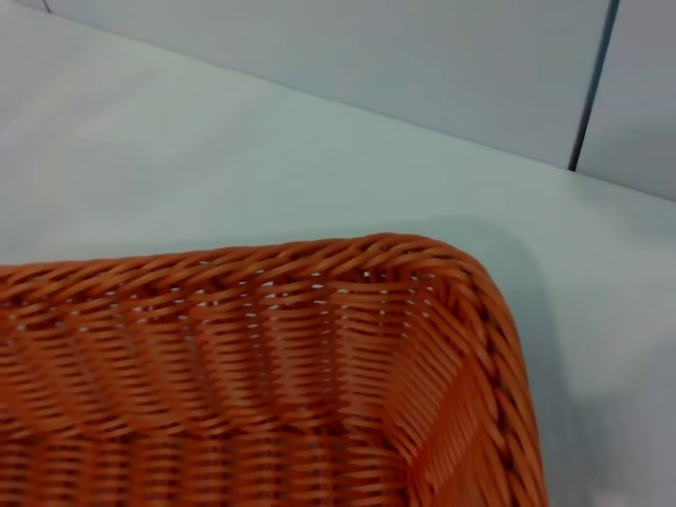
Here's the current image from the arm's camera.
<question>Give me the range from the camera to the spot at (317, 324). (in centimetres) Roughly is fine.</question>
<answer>30 centimetres from the camera.</answer>
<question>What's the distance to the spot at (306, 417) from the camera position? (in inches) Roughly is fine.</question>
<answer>Approximately 13 inches.</answer>
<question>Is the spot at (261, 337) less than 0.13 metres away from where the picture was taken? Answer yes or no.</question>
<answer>no</answer>
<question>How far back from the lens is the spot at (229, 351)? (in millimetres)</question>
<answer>Depth: 304 millimetres.</answer>
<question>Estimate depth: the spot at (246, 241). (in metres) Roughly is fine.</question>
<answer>Roughly 0.41 metres from the viewpoint.</answer>
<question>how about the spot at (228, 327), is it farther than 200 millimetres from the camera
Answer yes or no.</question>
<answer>yes</answer>
